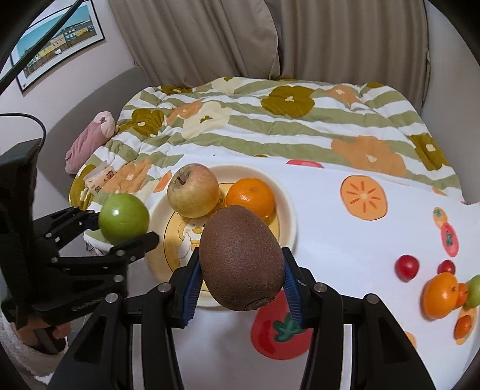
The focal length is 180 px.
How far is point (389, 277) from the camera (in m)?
0.158
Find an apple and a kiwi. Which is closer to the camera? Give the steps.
Apple: at (193, 193), depth: about 21.2 cm
Kiwi: at (241, 258), depth: about 9.3 cm
Depths: 9.3 < 21.2
Closer: kiwi
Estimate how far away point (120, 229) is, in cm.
14.3
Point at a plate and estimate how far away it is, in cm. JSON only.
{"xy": [288, 210], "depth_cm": 20.7}
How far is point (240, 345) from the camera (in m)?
0.158
